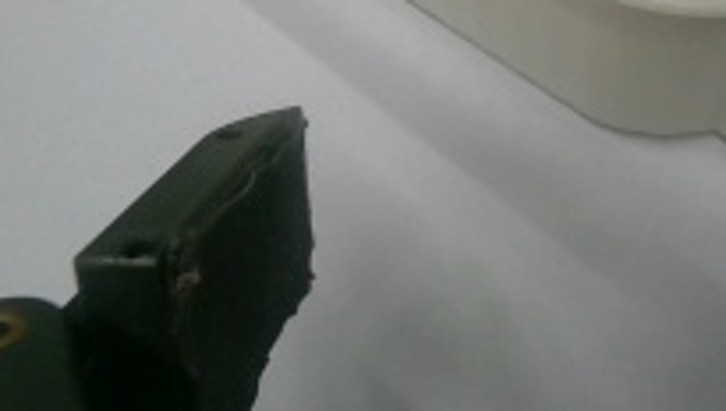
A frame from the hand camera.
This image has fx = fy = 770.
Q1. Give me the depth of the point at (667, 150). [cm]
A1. Approximately 13.0 cm.

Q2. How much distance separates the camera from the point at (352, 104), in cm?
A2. Approximately 14.6 cm.

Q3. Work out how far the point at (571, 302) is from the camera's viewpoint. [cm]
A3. Approximately 12.0 cm.

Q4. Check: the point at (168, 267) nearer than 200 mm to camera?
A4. Yes.

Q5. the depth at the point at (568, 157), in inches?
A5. Approximately 5.2 in.

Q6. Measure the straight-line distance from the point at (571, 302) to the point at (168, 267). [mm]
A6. Approximately 72 mm.

